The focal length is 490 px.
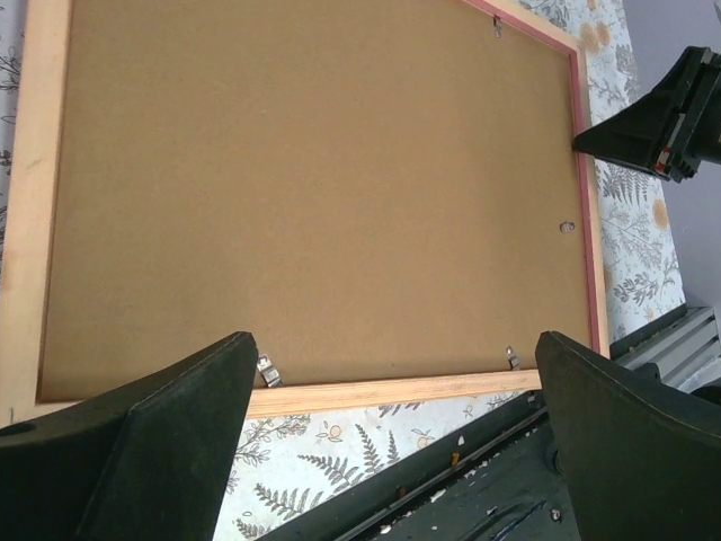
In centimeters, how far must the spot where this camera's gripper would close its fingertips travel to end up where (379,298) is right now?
18.6

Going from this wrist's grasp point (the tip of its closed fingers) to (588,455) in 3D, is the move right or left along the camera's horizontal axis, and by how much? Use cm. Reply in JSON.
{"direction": "right", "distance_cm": 3.9}

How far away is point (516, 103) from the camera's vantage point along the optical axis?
435 mm

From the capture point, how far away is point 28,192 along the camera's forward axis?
22.5 centimetres

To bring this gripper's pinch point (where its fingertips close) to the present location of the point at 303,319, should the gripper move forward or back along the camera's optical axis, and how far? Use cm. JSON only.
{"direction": "forward", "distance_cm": 15.5}

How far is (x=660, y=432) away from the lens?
74 millimetres

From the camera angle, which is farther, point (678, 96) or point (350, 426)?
point (678, 96)

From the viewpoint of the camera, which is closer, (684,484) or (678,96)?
(684,484)

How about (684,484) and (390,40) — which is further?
(390,40)

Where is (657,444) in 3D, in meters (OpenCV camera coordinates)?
(0.049, 0.029, 0.075)

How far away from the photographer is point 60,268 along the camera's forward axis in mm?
238

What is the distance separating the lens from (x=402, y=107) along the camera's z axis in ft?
1.202

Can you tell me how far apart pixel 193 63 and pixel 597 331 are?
1.331 feet

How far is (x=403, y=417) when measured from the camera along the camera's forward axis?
338 mm

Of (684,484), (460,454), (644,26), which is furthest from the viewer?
(644,26)

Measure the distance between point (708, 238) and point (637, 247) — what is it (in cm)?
18.5

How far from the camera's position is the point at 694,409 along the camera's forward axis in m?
0.078

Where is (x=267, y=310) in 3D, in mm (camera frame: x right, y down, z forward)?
(-54, 24, 292)

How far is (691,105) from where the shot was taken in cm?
36.0

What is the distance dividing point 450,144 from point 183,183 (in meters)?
0.209

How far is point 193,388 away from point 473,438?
0.317m

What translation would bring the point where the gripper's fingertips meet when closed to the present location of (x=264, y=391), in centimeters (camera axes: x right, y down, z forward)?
(-6.6, 4.8, 13.0)

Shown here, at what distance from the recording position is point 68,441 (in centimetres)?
6.9

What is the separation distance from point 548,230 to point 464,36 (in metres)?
0.187

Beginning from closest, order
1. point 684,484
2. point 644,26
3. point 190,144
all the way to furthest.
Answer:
1. point 684,484
2. point 190,144
3. point 644,26

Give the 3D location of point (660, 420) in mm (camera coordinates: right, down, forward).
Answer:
(49, 25, 75)

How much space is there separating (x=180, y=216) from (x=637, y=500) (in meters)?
0.250
